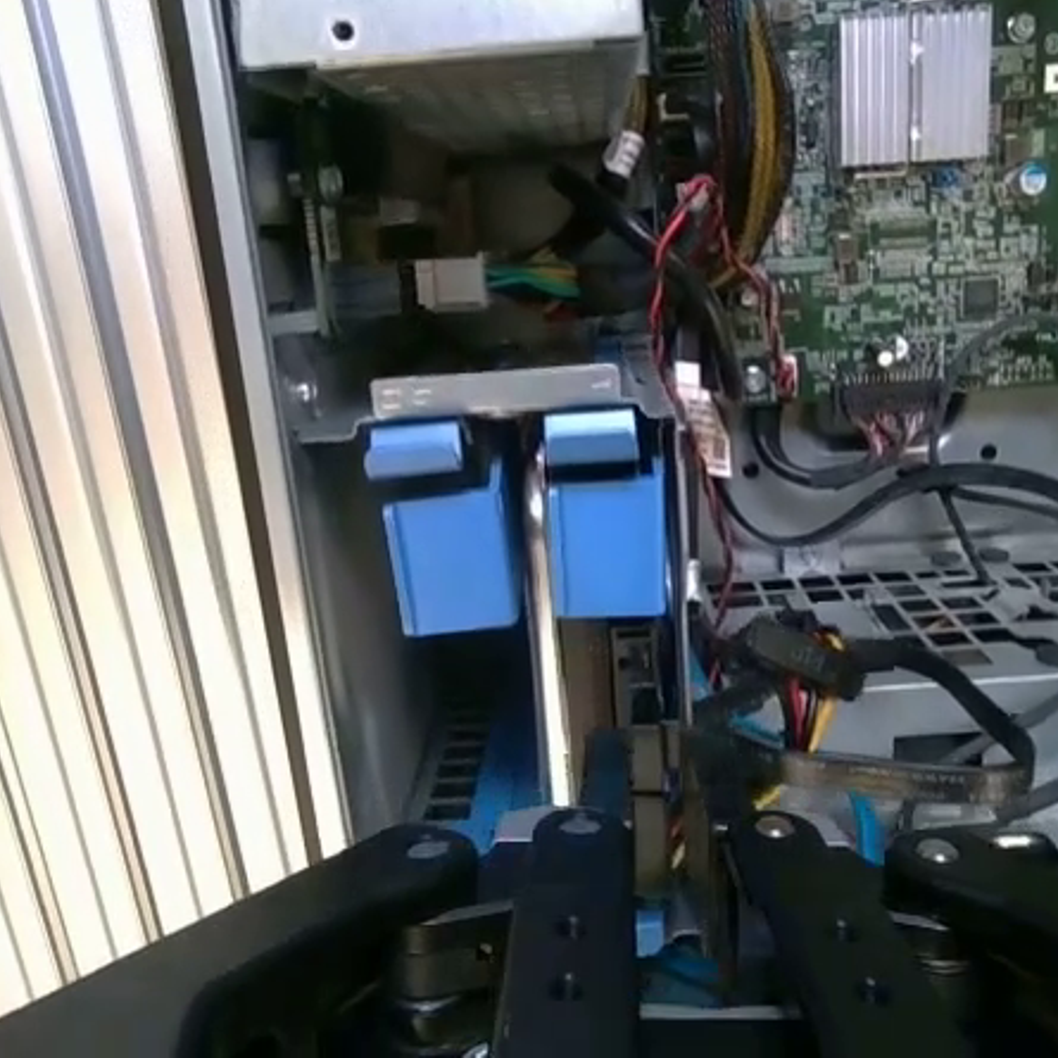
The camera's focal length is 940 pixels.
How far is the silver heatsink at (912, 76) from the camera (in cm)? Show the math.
Physical span ≈ 4.4 cm
Edges: (912, 5), (912, 162)
Span in the image = 162 - 5 = 157 px
Depth = focal length × physical span / span in the image = 940 × 4.4 / 157 = 26.3 cm
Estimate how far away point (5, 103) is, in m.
0.307
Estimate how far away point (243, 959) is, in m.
0.086
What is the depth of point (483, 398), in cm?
16.8
